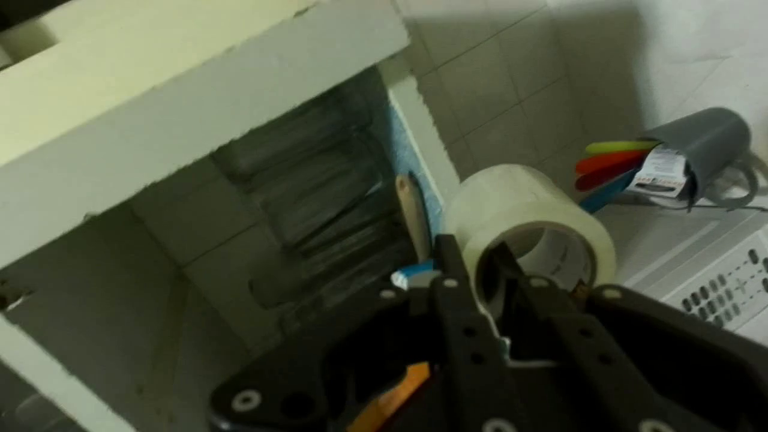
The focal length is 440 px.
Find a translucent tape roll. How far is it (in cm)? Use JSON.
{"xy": [510, 207], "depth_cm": 15.4}
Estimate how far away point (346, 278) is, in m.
0.565
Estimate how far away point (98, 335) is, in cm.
34.8
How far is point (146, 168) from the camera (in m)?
0.263
